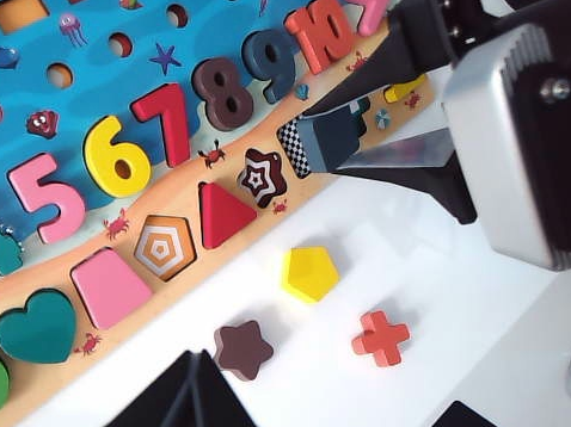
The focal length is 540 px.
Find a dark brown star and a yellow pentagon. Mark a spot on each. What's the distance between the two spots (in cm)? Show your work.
Dark brown star: at (244, 350), depth ≈ 25.3 cm
Yellow pentagon: at (311, 274), depth ≈ 27.1 cm
Gap across the image ≈ 4.9 cm
Depth gap = 27.1 - 25.3 = 1.8 cm
Straight-line distance = sqrt(gap across the image^2 + depth gap^2) = sqrt(4.9^2 + 1.8^2) = 5.2 cm
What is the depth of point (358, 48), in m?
0.299
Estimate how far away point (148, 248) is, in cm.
24.0
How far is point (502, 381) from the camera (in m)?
0.340
